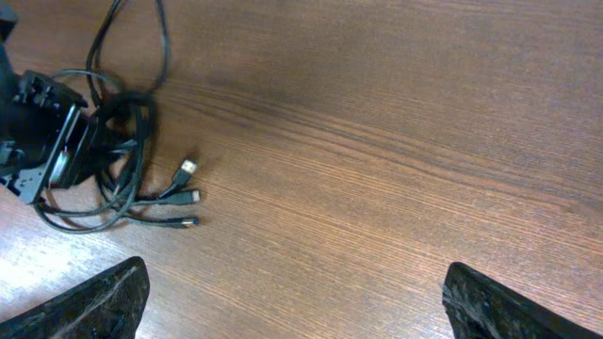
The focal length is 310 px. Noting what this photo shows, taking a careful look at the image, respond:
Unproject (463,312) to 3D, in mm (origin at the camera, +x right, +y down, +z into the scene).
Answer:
(46, 41, 85)

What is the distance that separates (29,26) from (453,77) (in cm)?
57.4

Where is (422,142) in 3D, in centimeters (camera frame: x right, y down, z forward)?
(11.8, -2.4, 29.1)

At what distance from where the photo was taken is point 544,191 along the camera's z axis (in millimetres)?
261

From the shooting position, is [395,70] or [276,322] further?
[395,70]

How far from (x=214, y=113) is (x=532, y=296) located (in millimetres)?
346

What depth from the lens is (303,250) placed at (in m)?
0.294

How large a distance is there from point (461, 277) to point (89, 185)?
16.00 inches

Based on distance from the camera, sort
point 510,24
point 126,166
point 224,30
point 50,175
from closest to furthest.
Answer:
point 50,175
point 510,24
point 126,166
point 224,30

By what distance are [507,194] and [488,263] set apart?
6.2cm

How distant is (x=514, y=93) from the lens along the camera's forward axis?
0.283 m

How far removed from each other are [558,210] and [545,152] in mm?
51

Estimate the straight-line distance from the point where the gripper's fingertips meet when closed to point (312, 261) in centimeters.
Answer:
20.3

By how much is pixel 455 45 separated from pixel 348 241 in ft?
0.728

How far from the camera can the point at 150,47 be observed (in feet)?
1.267

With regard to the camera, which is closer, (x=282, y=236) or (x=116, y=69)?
(x=282, y=236)

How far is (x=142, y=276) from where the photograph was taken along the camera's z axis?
0.092 m

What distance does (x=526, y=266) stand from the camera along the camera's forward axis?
9.96 inches

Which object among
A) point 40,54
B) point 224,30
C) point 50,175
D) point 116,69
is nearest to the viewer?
point 50,175

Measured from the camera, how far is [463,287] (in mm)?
85

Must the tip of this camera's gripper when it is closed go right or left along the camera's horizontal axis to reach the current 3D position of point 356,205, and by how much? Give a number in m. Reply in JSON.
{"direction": "right", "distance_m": 0.055}

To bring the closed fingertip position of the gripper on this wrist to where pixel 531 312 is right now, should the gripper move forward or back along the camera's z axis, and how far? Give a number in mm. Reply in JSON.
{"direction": "back", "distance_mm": 31}

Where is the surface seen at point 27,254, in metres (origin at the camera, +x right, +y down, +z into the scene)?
(-0.324, 0.103, 0.362)

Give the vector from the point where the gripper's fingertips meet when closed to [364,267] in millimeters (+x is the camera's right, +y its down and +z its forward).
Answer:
(60, 57, 185)

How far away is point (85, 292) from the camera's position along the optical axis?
0.231 feet

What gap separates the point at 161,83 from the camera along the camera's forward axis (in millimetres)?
370
